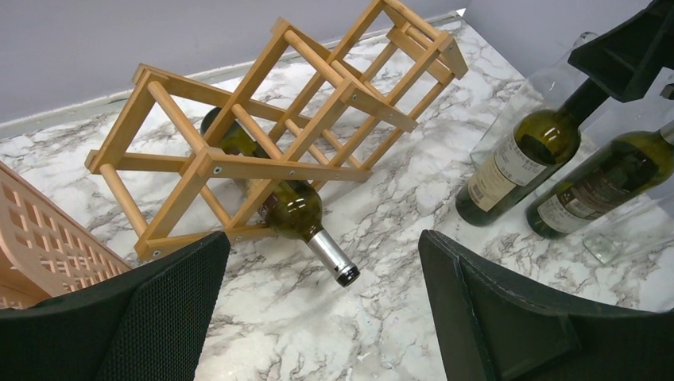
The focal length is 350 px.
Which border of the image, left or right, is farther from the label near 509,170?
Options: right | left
left
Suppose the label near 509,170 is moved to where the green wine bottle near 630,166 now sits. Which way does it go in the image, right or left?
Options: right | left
right
